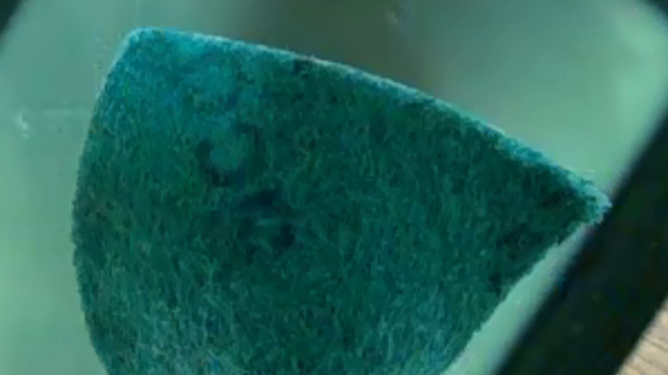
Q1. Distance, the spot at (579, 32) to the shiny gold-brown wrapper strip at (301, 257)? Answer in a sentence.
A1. I can't see the shiny gold-brown wrapper strip here.

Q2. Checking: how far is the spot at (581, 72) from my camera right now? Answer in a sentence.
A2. It's 224mm away.

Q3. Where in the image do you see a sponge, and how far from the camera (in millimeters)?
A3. (296, 273), 84mm

